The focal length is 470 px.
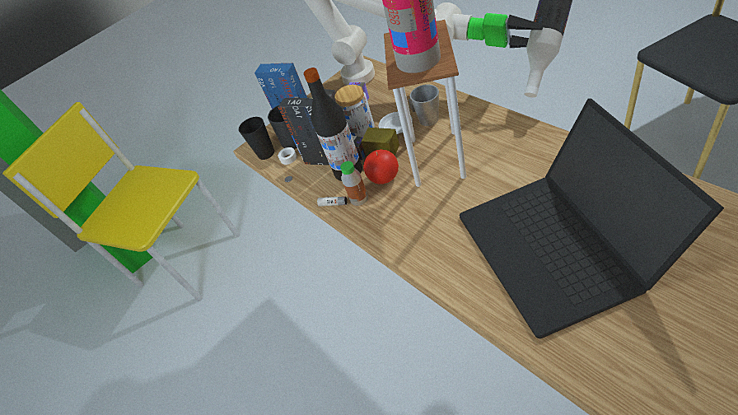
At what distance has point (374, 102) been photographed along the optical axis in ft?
4.532

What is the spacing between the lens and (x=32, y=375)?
87.00 inches

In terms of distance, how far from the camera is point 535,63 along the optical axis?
1124 mm

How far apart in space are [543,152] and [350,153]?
45.2 centimetres

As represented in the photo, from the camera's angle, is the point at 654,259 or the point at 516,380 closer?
the point at 654,259

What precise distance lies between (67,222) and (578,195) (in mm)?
1999

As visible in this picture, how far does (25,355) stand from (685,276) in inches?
107.32

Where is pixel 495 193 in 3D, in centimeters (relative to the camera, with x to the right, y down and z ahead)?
(28.3, -3.2, 106.1)

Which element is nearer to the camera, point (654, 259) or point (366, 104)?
point (654, 259)

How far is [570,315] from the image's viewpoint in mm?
831

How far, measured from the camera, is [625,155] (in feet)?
2.781

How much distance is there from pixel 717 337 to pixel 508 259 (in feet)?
1.147

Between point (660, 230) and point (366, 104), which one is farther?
point (366, 104)

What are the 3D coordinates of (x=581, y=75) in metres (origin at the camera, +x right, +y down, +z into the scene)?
(1.183, -0.738, 2.646)

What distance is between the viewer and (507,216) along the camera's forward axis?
99.8 cm

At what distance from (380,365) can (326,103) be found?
1.170 metres

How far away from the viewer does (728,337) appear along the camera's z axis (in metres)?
0.761

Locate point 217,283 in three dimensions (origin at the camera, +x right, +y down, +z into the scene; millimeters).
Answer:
(-737, 370, 2301)

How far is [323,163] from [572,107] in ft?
5.826

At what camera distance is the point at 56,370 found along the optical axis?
2.196m

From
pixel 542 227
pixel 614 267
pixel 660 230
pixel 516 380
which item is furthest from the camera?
pixel 516 380

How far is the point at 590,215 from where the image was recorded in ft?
3.056

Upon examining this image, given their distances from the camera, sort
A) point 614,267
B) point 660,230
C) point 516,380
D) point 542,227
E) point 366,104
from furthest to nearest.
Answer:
point 516,380
point 366,104
point 542,227
point 614,267
point 660,230
